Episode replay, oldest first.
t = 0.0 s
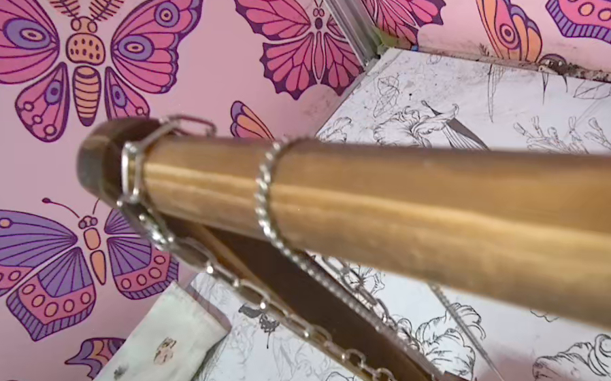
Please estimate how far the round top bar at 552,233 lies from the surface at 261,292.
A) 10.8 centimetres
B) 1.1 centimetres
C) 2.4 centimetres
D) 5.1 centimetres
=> A) 10.8 centimetres
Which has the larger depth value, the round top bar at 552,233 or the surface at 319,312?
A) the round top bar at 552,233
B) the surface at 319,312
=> B) the surface at 319,312
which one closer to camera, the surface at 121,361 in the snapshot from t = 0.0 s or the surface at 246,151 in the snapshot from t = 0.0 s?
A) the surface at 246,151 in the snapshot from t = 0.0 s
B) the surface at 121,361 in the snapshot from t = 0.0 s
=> A) the surface at 246,151 in the snapshot from t = 0.0 s
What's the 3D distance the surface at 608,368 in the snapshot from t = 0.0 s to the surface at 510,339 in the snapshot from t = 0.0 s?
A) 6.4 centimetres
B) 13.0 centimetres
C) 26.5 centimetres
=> A) 6.4 centimetres
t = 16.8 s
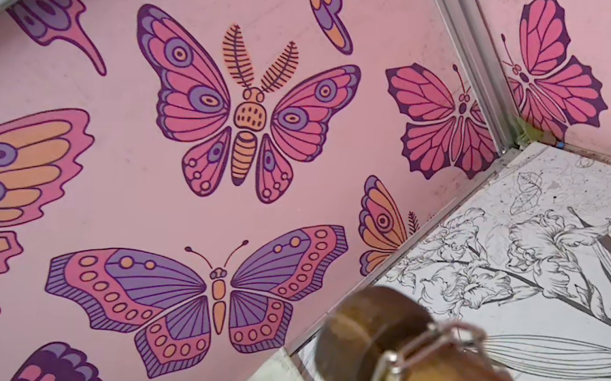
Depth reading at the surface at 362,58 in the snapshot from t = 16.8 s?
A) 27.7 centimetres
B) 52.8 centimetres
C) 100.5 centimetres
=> B) 52.8 centimetres
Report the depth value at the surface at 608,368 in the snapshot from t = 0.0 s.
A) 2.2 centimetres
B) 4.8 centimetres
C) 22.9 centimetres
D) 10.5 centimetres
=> C) 22.9 centimetres
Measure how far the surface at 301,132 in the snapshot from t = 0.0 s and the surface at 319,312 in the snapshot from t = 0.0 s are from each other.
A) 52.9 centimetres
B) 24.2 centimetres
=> A) 52.9 centimetres
